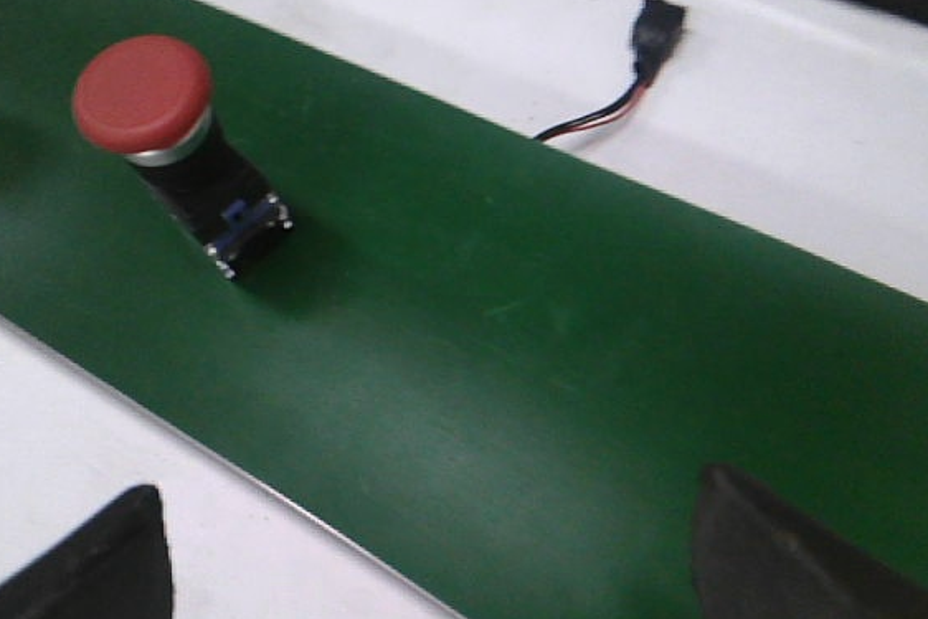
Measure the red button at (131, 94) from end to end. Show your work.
Actual size ≈ 3.4 cm
Opposite edges: (75, 94), (210, 94)
Apparent size = 210 - 75 = 135 px
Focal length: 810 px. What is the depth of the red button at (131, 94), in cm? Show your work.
Distance = focal length · actual size / apparent size = 810 · 3.4 / 135 = 20.4 cm
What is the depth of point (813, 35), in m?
0.371
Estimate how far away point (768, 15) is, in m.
0.379
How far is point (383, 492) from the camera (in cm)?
24.0
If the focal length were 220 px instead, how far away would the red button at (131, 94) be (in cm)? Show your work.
Distance = focal length · actual size / apparent size = 220 · 3.4 / 135 = 5.5 cm
